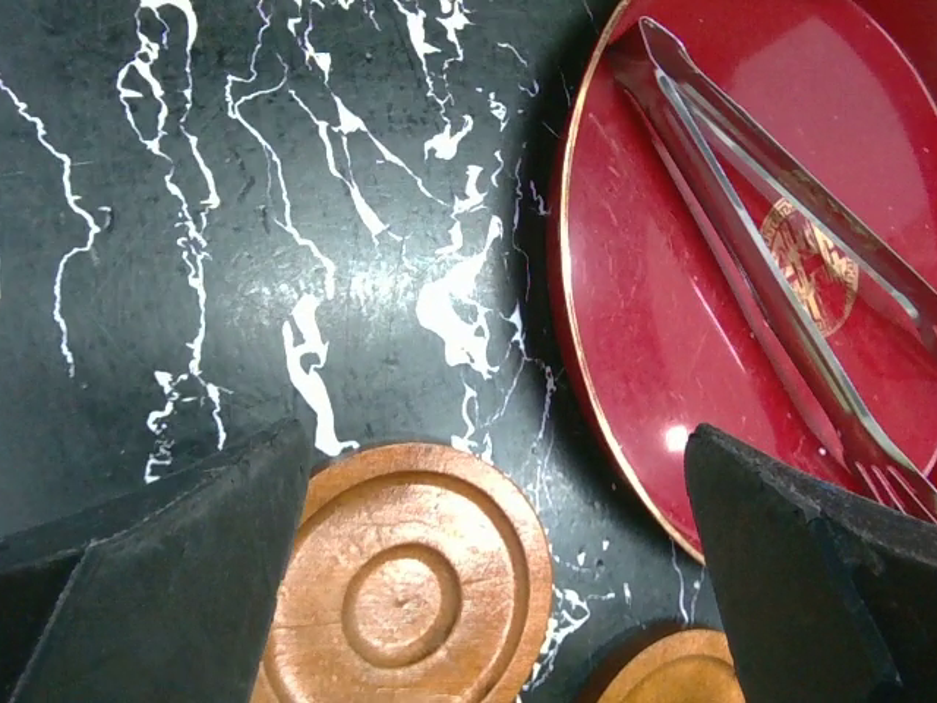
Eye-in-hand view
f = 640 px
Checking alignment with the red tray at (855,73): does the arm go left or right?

right

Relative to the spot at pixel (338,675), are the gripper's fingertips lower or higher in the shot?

higher

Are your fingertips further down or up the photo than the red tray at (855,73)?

down

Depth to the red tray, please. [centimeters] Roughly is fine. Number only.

32

